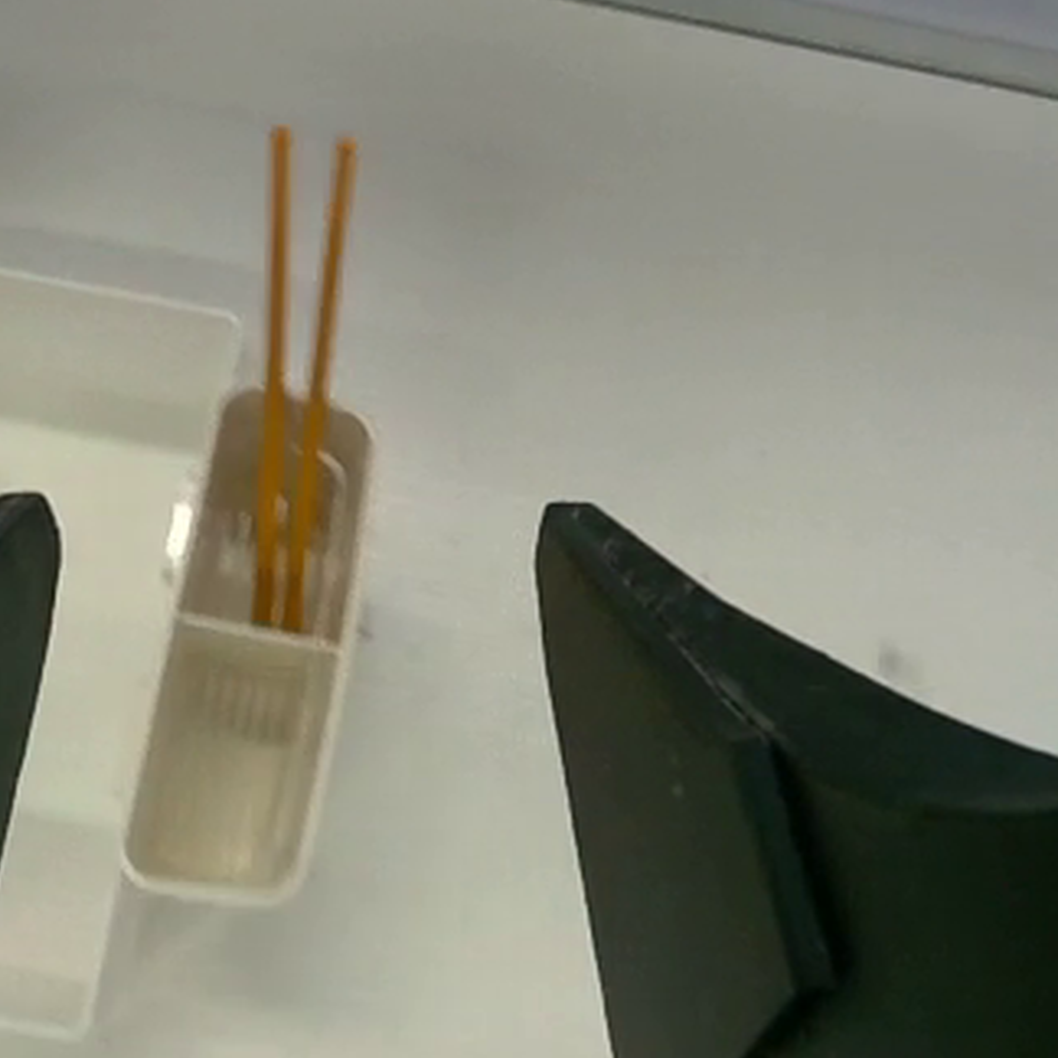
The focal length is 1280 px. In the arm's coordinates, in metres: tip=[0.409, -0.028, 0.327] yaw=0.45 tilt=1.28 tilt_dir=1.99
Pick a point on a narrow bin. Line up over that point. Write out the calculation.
Narrow bin: pixel (243, 801)
Going straight down, the gripper lands at: (251, 774)
Error right in the picture ~ -0.003 m
Error up in the picture ~ -0.008 m
Picture right, in the arm's axes = (cos(yaw), sin(yaw)) = (cos(0.45), sin(0.45)) = (0.900, 0.435)
Picture up, in the arm's axes = (-sin(yaw), cos(yaw)) = (-0.435, 0.900)
Move = error right * picture right + error up * picture up = -0.003 * (0.900, 0.435) + (-0.008) * (-0.435, 0.900) = (0.001, -0.009) m
New position = tip + move = (0.409, -0.028) + (0.001, -0.009) = (0.410, -0.037) m
Length of the move = sqrt(0.001**2 + (-0.009)**2) = 0.009 m
Lined up to begin with (within 0.02 m)? 0.009 < 0.02, so yes
